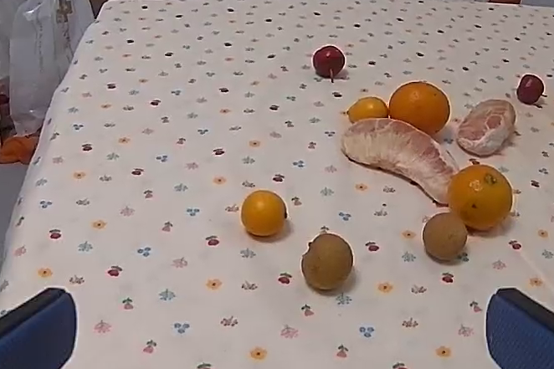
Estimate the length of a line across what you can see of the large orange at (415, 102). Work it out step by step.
Actual size ≈ 4.4 cm
Edge pixels: (393, 93), (448, 117)
Apparent size = sqrt((448 - 393)^2 + (117 - 93)^2) = 60 px
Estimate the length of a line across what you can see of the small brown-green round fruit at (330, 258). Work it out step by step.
Actual size ≈ 2.9 cm
Edge pixels: (314, 288), (341, 238)
Apparent size = sqrt((341 - 314)^2 + (288 - 238)^2) = 57 px
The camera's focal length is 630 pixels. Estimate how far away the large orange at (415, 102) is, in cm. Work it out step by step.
Distance = focal length * actual size / apparent size = 630 * 4.4 / 60 = 46.2 cm
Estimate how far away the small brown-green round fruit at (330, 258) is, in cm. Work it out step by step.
Distance = focal length * actual size / apparent size = 630 * 2.9 / 57 = 32.1 cm
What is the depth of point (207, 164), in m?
0.402
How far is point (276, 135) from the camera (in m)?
0.438
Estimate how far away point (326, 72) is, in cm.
51.4
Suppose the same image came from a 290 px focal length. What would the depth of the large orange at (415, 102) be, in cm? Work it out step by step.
Distance = focal length * actual size / apparent size = 290 * 4.4 / 60 = 21.3 cm
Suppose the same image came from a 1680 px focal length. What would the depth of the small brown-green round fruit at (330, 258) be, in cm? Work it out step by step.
Distance = focal length * actual size / apparent size = 1680 * 2.9 / 57 = 85.5 cm
